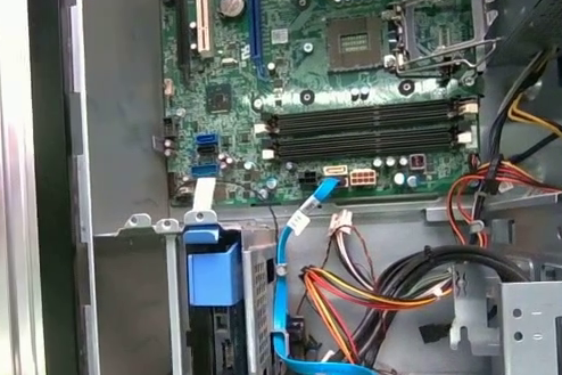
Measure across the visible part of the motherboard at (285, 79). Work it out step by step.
Actual size ~ 24.6 cm
Endpoints: (164, 79), (478, 79)
Apparent size = 478 - 164 = 314 px
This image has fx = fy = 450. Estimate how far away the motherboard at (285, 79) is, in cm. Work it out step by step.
Depth = focal length * actual size / apparent size = 450 * 24.6 / 314 = 35.3 cm
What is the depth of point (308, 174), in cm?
34.4
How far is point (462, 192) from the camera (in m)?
0.315
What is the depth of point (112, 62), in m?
0.308
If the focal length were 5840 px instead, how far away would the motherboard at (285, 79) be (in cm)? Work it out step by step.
Depth = focal length * actual size / apparent size = 5840 * 24.6 / 314 = 457.5 cm
